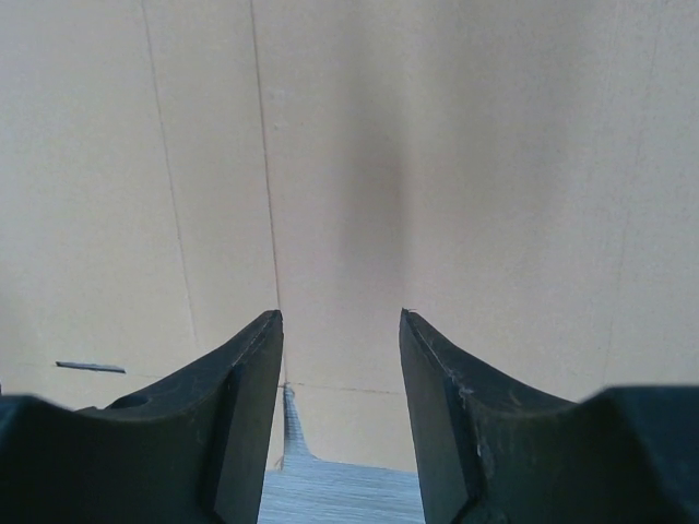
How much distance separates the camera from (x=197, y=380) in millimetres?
87

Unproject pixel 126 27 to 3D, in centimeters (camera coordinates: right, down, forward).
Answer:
(-11.8, -13.0, 23.0)

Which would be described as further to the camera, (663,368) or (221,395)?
(663,368)

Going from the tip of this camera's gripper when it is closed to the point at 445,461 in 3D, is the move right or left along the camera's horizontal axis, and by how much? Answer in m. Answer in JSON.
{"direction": "right", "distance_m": 0.022}

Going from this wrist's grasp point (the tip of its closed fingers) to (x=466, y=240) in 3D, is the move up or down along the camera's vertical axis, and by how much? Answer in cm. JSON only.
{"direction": "up", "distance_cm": 3.1}

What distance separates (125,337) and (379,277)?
18.4cm

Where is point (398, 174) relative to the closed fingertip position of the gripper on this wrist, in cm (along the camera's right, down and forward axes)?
(3.0, -6.6, 7.1)

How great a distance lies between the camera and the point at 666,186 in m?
0.195

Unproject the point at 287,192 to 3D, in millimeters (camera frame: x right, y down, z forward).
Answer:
(-31, -41, 237)

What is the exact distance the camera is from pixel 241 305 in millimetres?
264

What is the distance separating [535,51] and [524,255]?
0.095m

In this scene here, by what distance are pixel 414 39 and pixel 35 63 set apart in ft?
0.721

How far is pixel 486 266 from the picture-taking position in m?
0.224

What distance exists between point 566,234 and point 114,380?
1.013 ft

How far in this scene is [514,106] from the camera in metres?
0.199

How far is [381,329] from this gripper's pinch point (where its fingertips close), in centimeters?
10.3

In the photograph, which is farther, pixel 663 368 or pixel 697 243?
pixel 663 368

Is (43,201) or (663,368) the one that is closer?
(663,368)

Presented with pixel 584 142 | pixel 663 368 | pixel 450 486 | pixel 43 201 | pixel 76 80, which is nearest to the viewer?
pixel 450 486

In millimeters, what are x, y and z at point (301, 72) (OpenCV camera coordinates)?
(-21, -99, 216)

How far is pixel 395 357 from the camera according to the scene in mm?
251

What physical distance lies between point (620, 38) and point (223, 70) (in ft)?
0.617

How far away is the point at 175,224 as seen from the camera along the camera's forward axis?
258 mm

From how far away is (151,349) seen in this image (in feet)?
0.956

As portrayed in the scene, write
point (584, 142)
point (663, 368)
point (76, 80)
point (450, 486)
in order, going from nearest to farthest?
point (450, 486) < point (584, 142) < point (663, 368) < point (76, 80)

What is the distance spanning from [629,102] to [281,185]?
0.171 meters

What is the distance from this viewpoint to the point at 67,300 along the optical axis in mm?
296
